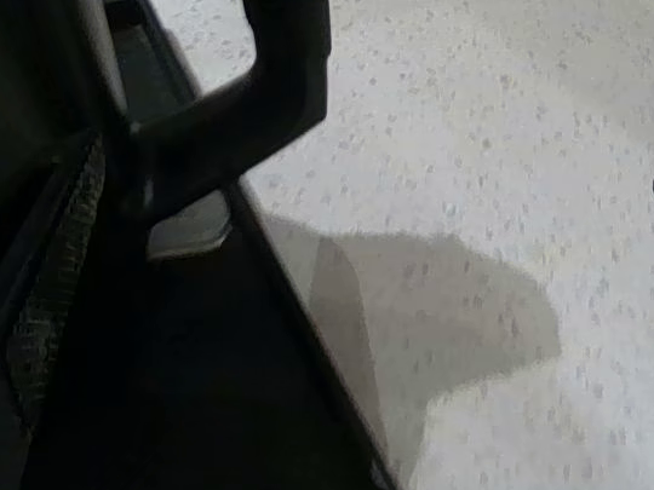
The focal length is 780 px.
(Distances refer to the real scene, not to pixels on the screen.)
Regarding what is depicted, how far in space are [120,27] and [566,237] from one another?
0.196 meters

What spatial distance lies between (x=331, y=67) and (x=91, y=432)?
180 mm

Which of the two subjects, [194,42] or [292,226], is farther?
[194,42]

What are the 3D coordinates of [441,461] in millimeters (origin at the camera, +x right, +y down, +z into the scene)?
(34, 63, 235)

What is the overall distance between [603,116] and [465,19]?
0.077 meters

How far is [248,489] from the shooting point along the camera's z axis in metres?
0.218

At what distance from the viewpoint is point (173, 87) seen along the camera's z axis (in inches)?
11.77

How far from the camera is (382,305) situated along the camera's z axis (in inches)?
10.45

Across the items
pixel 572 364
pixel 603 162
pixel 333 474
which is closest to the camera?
pixel 333 474

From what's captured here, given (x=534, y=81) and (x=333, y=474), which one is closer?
(x=333, y=474)

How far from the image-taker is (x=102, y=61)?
167mm

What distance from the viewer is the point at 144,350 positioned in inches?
9.29

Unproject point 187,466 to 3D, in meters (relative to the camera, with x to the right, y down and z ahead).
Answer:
(-0.038, 0.060, 0.219)

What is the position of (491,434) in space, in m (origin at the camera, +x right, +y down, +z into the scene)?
(0.049, 0.057, 0.241)

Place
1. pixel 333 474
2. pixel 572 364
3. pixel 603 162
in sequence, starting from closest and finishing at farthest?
1. pixel 333 474
2. pixel 572 364
3. pixel 603 162

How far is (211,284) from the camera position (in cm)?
24.9

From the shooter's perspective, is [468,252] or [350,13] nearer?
[468,252]

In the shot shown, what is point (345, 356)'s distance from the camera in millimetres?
254

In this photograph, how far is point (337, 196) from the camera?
0.957 feet

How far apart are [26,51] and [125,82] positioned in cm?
15.5

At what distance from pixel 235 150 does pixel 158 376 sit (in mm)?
73

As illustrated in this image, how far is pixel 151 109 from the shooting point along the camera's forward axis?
0.294 metres
